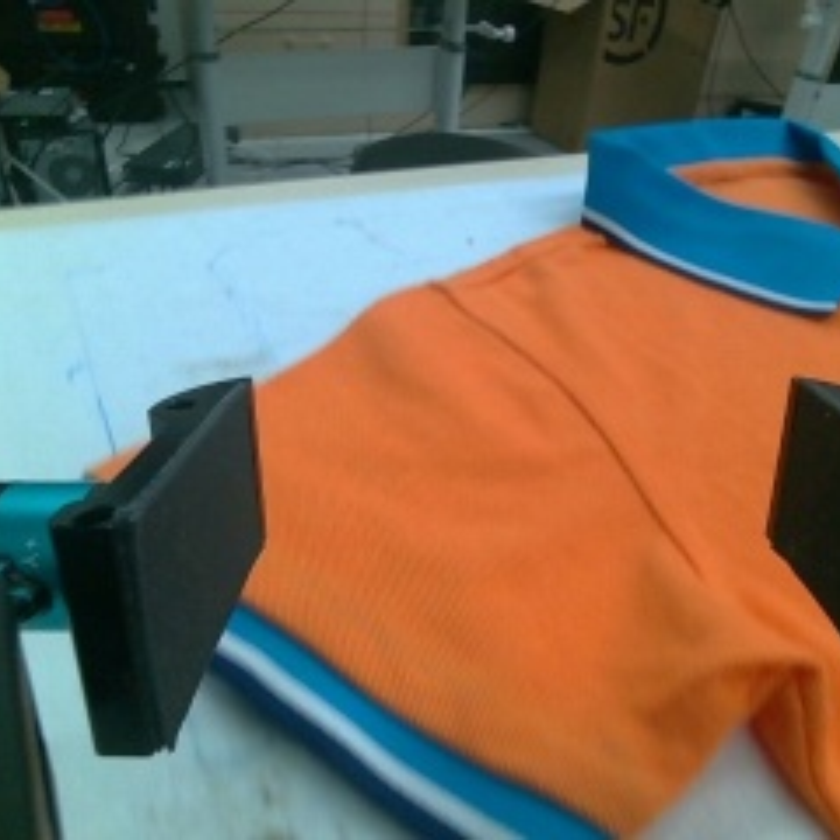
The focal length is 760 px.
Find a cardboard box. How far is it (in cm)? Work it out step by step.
Location: (624, 61)
Edge pixels: (540, 75), (701, 75)
Size in the image = 701 - 540 = 161 px
Actual size: about 53.5 cm
Depth = focal length * actual size / size in the image = 760 * 53.5 / 161 = 252.5 cm
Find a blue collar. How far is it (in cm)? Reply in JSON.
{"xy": [778, 257], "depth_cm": 31.7}
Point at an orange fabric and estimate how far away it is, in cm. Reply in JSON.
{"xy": [519, 442], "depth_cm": 22.1}
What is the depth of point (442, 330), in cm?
26.3
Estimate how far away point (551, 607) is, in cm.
17.5
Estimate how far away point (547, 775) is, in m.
0.136
